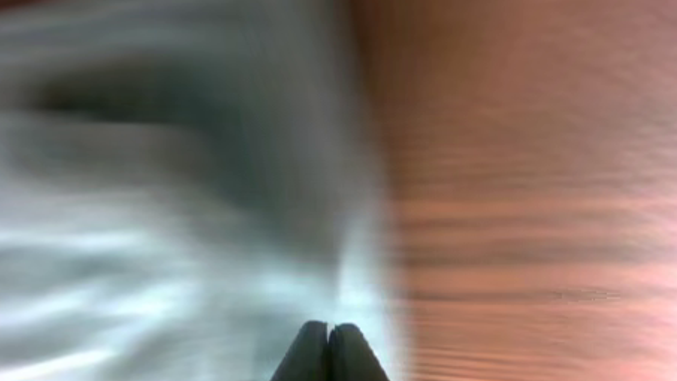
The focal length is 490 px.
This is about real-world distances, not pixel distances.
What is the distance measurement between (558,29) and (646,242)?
0.157ft

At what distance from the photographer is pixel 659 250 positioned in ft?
0.33

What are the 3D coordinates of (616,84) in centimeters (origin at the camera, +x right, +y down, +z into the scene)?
(5.1, -2.0, 8.9)

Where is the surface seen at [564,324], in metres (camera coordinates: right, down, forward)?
(0.053, 0.031, 0.116)

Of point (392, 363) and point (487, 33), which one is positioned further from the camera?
point (392, 363)

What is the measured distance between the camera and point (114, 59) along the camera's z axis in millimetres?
115

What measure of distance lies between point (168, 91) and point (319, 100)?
3.8 cm

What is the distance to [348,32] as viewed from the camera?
0.336 ft

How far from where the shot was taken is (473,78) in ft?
0.32

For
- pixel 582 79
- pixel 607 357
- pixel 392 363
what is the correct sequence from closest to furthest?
pixel 582 79 → pixel 607 357 → pixel 392 363

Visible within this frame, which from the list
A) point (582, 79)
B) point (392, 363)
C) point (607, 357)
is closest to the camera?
point (582, 79)

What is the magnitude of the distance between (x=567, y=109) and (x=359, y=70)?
0.04 m

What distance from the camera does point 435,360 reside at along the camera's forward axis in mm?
136

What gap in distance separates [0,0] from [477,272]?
0.501ft

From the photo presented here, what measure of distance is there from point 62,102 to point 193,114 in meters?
0.04

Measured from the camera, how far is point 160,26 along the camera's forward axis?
109 mm

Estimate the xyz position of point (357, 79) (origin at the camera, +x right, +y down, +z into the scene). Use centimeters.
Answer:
(0.4, -2.4, 10.6)

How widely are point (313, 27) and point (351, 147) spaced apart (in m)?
0.03

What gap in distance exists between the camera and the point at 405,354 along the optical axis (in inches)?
5.47

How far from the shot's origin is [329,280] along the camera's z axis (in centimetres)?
12.5

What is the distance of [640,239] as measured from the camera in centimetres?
10.0

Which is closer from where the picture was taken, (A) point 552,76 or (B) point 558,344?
(A) point 552,76
